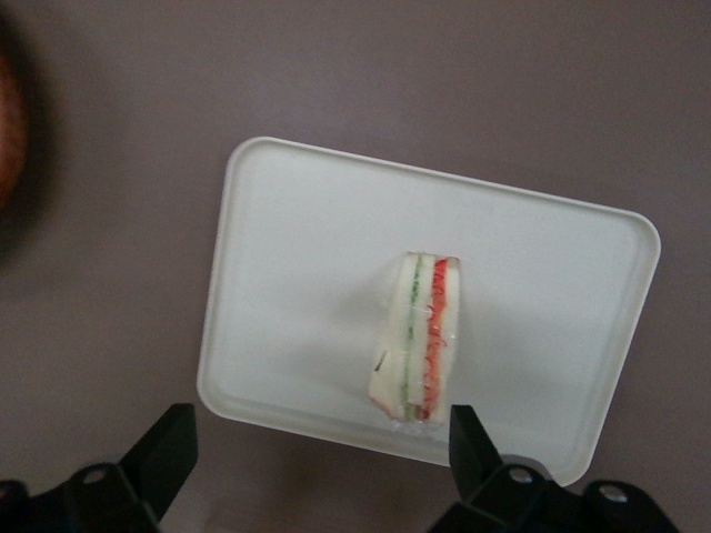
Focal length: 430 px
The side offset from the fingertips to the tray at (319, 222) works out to 21 millimetres to the left.
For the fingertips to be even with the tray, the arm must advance 234 millimetres.
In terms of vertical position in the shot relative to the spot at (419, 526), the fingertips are further up.
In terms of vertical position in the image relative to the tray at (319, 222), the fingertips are further down.
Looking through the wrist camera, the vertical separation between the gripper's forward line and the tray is 59 millimetres up.
